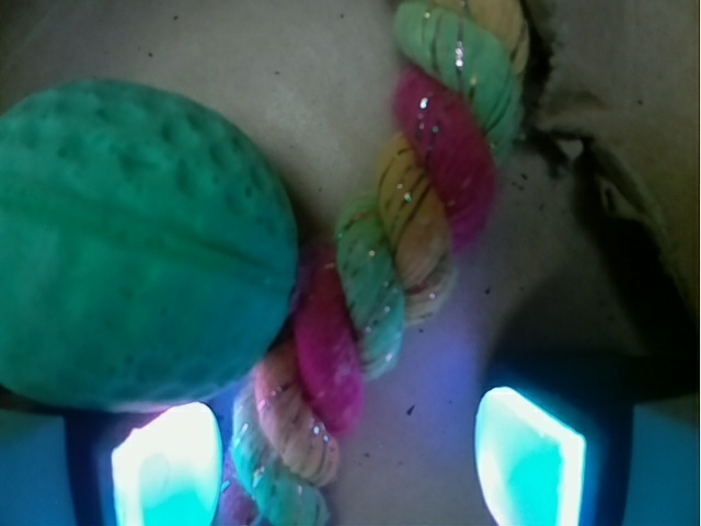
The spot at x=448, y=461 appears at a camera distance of 66 millimetres.
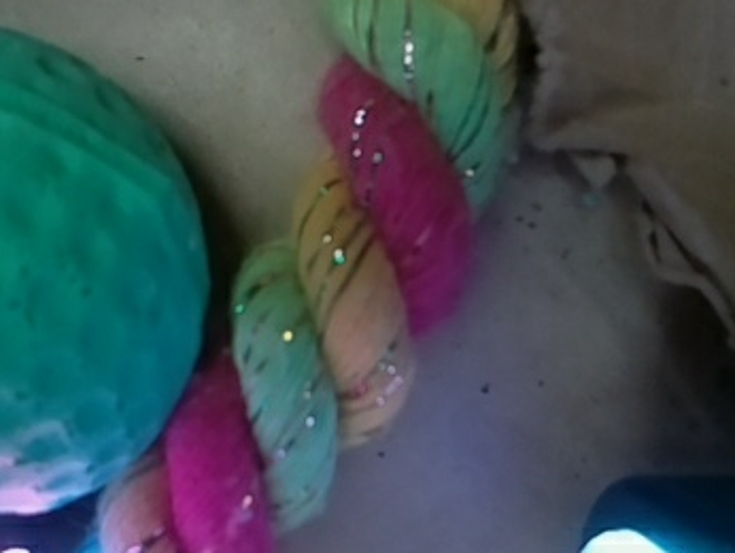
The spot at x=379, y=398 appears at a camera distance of 66 millimetres.
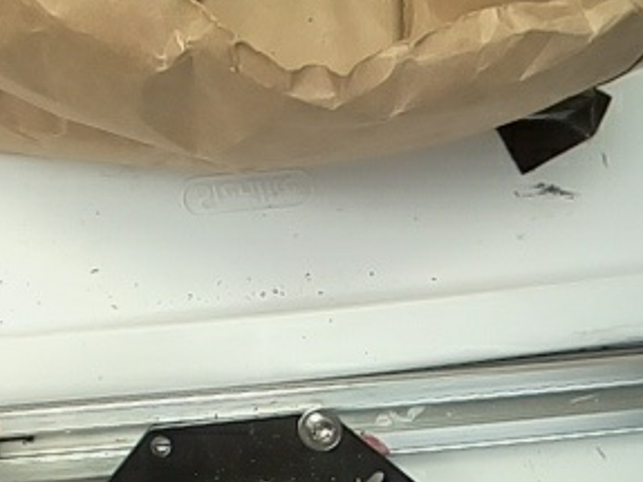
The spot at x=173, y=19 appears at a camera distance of 166 millimetres.
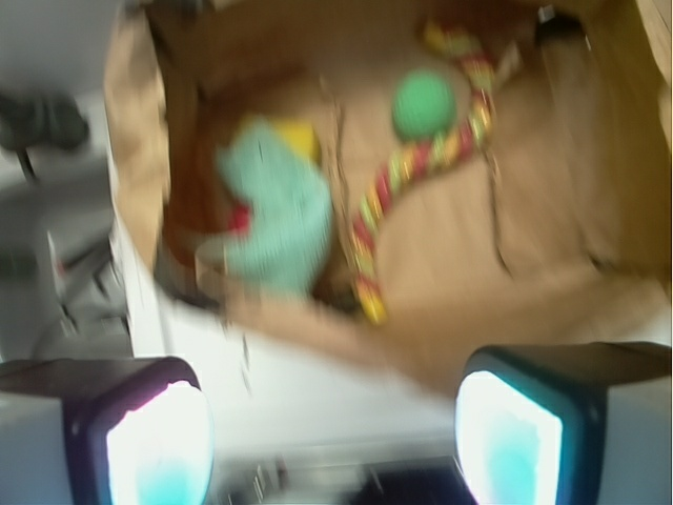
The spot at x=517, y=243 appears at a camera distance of 222 millimetres.
